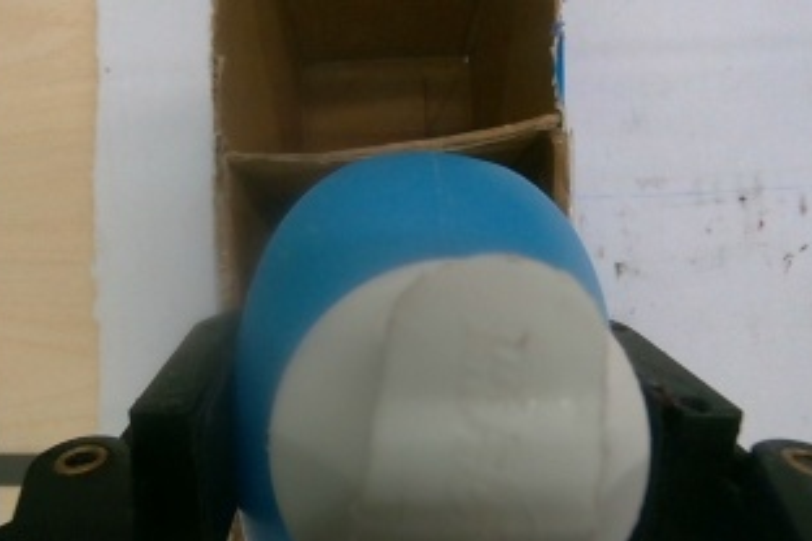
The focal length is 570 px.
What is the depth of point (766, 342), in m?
0.310
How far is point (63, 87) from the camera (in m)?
0.350
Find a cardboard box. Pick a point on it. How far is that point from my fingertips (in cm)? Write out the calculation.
Where the fingertips would meet: pixel (398, 349), depth: about 11.4 cm
Cardboard box: pixel (352, 79), depth: about 32.0 cm
Forward = object depth - fingertip depth = 32.0 - 11.4 = 20.6 cm
Right of the fingertips: about -0.9 cm
Down from the fingertips: about -14.0 cm
Straight-line distance = sqrt(forward^2 + right^2 + down^2) = sqrt(20.6^2 + (-0.9)^2 + (-14.0)^2) = 24.9 cm
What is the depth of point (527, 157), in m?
0.162
